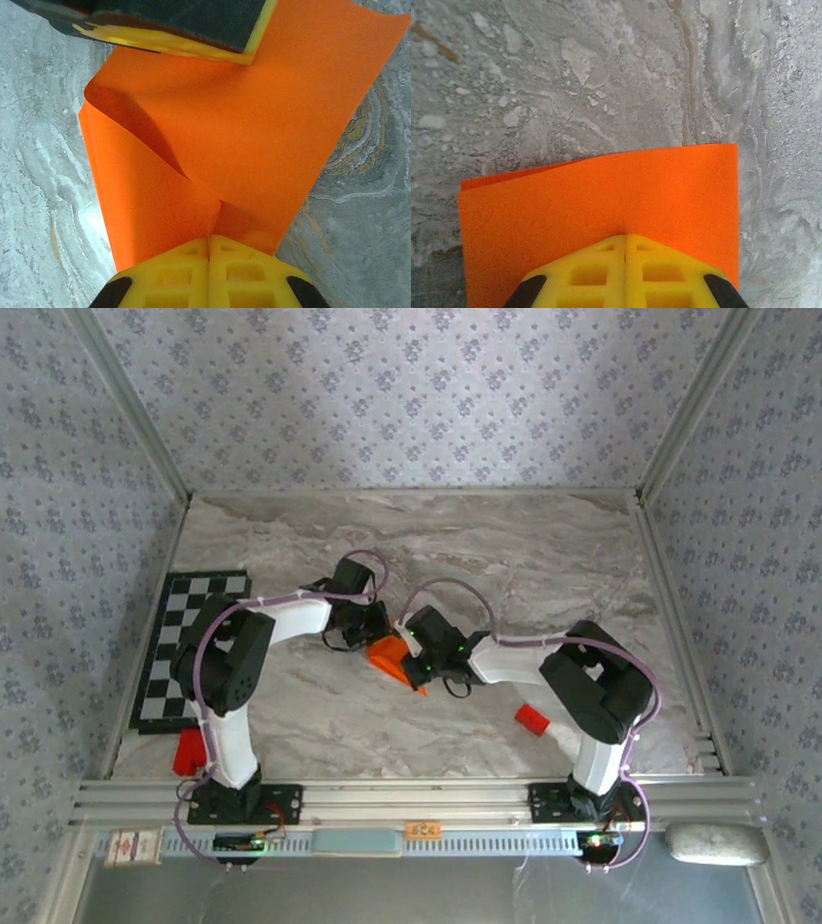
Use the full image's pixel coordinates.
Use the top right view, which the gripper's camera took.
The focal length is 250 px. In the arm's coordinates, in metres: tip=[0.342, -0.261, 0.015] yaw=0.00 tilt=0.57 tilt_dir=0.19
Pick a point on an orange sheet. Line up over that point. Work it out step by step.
Orange sheet: at (603, 193)
Going straight down, the gripper lands at: (621, 247)
Error right in the image ≈ -0.009 m
Error up in the image ≈ 0.027 m
Image right, in the arm's axes = (cos(yaw), sin(yaw)) = (cos(0.00), sin(0.00)) = (1.000, 0.000)
Image up, in the arm's axes = (-sin(yaw), cos(yaw)) = (0.000, 1.000)
Move = error right · image right + error up · image up = -0.009 · (1.000, 0.000) + 0.027 · (0.000, 1.000) = (-0.009, 0.027) m
Goal = tip + move = (0.342, -0.261) + (-0.009, 0.027) = (0.333, -0.234) m
Distance to move = √((-0.009)² + 0.027²) = 0.028 m
Lined up already (within 0.02 m)? 0.028 ≥ 0.02, so no
